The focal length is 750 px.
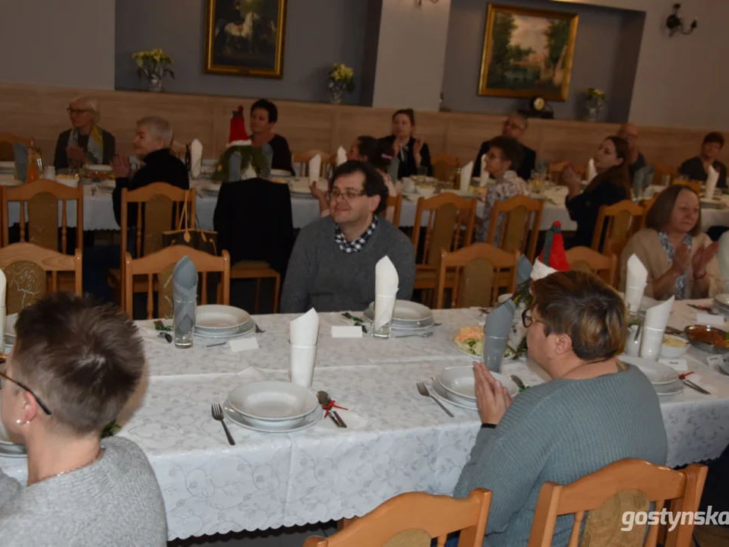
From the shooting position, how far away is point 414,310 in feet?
9.43

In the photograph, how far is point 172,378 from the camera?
2.18m

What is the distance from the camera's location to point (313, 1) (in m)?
7.96

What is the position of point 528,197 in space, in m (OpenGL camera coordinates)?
(1.04, 0.49, -4.76)

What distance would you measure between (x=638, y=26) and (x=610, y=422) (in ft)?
28.9

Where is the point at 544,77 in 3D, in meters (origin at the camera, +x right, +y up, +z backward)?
(2.20, 2.40, -9.15)

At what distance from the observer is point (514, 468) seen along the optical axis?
1663 mm

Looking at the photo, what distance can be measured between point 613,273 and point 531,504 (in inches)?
79.5

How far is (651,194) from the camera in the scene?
256 inches

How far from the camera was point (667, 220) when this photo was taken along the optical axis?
3.58m

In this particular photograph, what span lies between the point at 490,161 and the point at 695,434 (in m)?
3.06

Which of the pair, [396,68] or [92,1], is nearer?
[92,1]

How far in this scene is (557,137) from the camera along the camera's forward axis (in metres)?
9.07

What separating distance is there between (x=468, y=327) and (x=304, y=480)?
1014mm

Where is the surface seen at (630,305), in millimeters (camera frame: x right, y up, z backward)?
(1050, -124, -2950)

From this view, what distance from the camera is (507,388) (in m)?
2.31

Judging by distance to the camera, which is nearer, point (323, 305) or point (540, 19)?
point (323, 305)

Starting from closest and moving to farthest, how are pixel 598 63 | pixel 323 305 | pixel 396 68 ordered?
pixel 323 305 → pixel 396 68 → pixel 598 63

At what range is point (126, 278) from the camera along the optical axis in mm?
2753

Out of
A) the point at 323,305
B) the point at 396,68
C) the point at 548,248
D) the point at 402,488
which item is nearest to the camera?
the point at 402,488

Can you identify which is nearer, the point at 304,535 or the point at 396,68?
the point at 304,535

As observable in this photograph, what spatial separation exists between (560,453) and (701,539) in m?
0.93

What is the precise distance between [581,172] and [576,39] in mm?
2781
